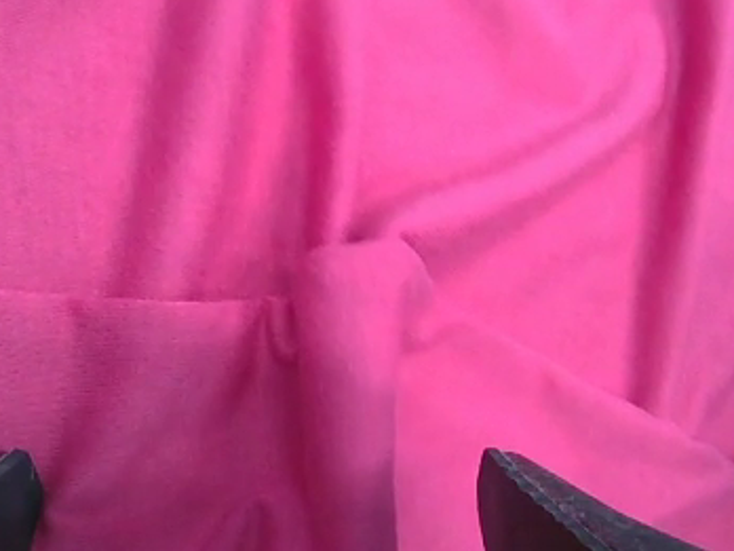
Operator: Determine whether the pink cloth located at x=254, y=191 is within 12 cm of the end-effector fingertips.
Robot: yes
